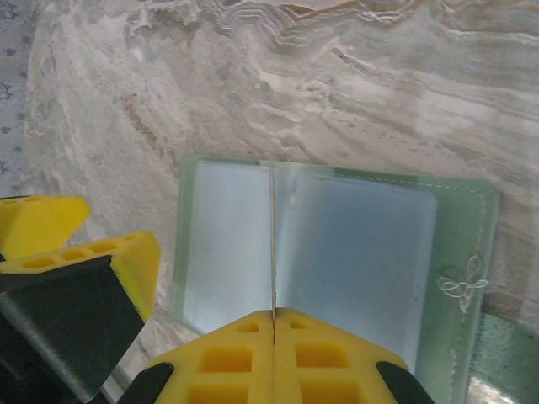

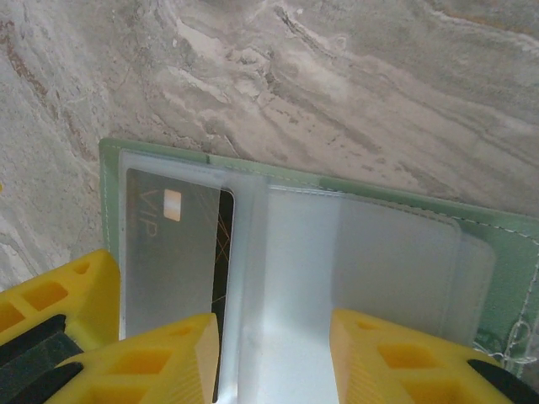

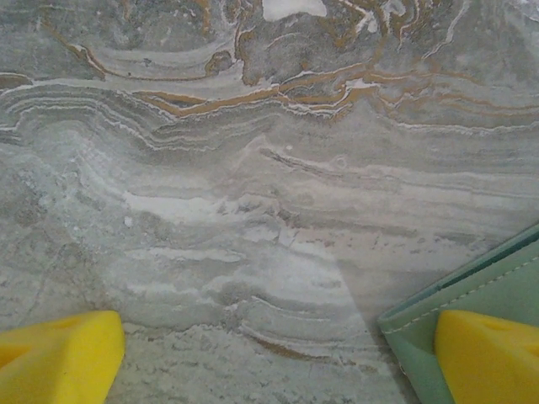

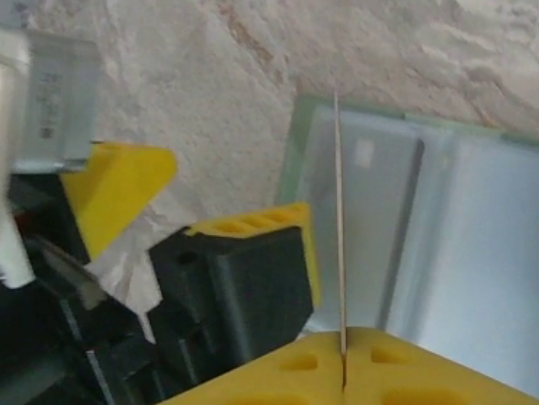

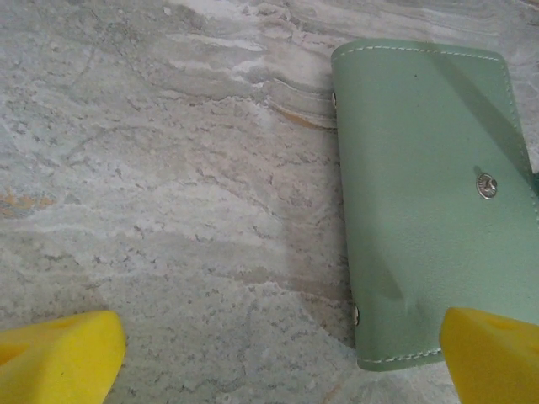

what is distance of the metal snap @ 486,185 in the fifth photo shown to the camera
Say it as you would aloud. eleven centimetres
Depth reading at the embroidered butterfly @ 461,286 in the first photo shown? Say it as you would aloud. eleven centimetres
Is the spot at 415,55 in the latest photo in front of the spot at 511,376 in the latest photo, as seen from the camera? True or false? false
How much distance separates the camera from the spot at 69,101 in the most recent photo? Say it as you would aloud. ten centimetres
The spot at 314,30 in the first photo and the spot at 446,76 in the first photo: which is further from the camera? the spot at 314,30 in the first photo
